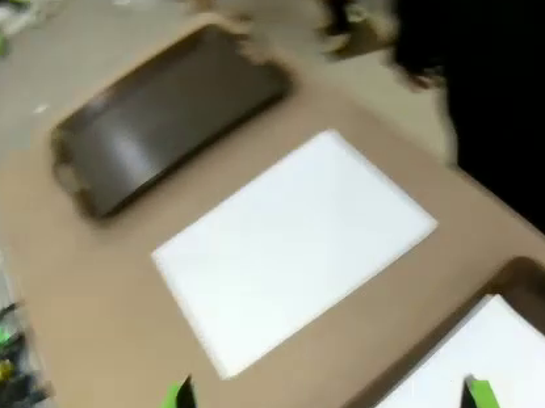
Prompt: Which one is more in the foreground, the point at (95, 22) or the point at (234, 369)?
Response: The point at (234, 369) is the nearer one.

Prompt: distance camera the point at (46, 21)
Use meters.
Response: I'd estimate 3.652 meters.

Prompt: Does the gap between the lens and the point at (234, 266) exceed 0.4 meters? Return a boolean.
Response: True

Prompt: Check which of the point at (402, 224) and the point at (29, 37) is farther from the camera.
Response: I'd go with the point at (29, 37).

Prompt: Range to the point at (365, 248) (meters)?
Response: About 0.541 meters.

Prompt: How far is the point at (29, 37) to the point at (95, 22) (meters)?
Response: Around 0.820 meters.

